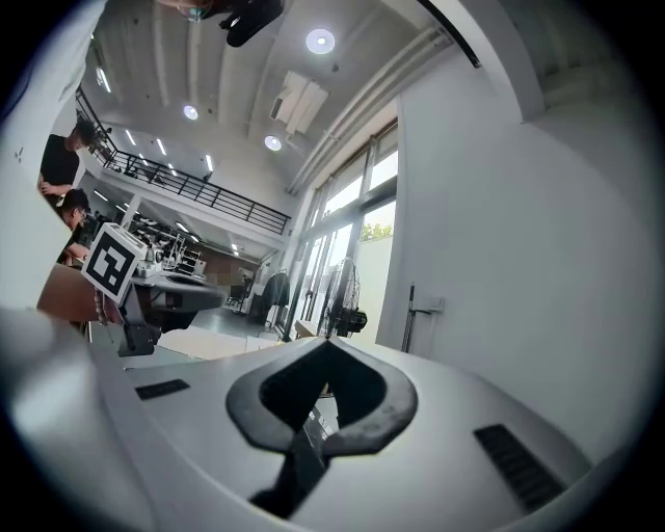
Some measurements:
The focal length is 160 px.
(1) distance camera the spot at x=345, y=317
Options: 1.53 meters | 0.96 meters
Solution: 0.96 meters
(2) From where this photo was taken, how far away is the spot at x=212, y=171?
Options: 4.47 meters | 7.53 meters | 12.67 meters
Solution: 4.47 meters
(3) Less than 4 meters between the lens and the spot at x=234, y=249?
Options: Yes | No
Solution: No
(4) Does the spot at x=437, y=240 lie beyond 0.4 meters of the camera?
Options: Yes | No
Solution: Yes
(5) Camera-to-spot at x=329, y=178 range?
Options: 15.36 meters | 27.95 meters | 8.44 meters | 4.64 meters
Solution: 4.64 meters
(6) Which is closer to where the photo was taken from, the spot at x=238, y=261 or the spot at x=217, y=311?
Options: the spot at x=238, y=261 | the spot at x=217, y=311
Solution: the spot at x=217, y=311
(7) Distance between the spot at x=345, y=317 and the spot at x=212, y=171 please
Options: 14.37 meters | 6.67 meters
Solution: 6.67 meters
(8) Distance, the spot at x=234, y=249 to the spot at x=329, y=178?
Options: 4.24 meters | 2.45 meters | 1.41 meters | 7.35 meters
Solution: 4.24 meters
